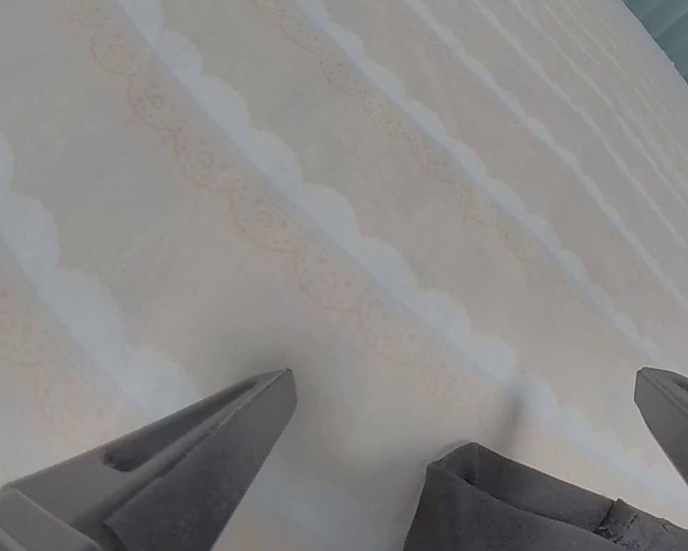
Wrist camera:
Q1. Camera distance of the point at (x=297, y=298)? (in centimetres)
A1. 12.1cm

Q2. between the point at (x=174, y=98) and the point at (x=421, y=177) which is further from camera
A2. the point at (x=421, y=177)

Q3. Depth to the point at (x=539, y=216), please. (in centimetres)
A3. 17.5cm

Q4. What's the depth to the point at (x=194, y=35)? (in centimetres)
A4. 13.1cm

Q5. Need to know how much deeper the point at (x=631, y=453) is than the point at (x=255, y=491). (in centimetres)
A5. 4.9cm

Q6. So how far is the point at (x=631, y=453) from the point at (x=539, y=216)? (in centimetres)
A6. 13.9cm

